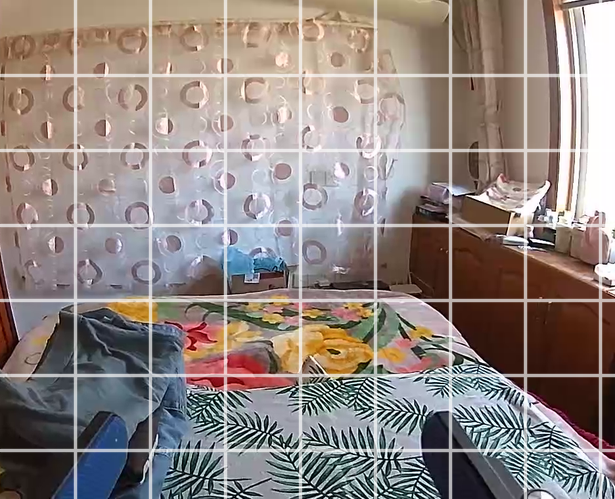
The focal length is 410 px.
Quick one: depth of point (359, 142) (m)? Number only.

2.39

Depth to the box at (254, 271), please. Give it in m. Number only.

2.28

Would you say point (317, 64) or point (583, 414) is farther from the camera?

point (317, 64)

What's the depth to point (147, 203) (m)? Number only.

2.16

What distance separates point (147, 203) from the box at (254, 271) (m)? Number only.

0.72

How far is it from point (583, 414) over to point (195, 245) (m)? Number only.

2.16

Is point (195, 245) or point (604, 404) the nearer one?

point (604, 404)

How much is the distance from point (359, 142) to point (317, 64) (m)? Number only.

0.53

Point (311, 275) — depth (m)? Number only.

2.50

